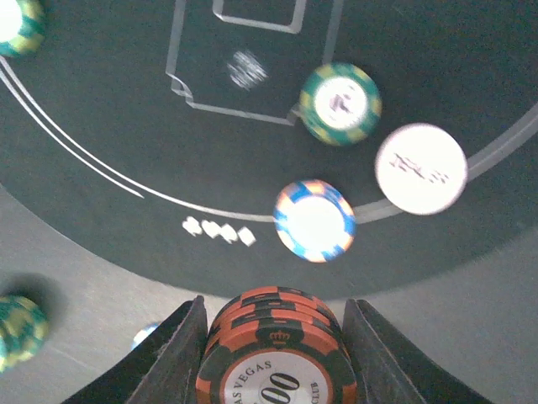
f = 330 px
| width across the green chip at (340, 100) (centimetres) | 4.2 |
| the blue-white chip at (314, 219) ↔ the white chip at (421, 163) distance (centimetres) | 6.7 |
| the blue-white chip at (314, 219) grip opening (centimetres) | 4.7 |
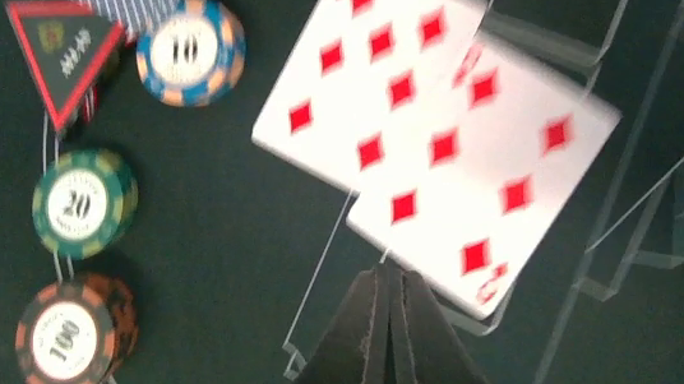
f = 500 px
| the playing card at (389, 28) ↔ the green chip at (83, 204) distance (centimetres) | 13.7 |
